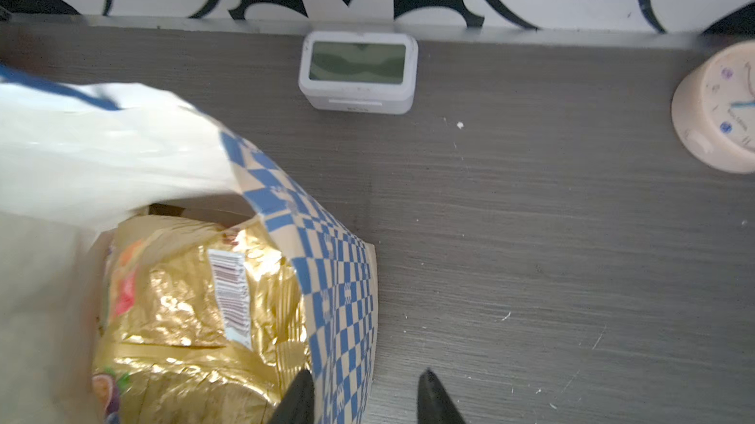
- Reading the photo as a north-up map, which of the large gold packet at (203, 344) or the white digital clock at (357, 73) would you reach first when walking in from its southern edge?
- The large gold packet
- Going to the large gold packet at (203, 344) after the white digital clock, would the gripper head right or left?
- Left
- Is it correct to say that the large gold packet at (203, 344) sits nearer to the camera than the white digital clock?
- Yes
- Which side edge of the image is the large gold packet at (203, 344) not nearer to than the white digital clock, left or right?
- Right
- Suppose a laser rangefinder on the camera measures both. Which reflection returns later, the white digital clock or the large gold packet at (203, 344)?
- The white digital clock
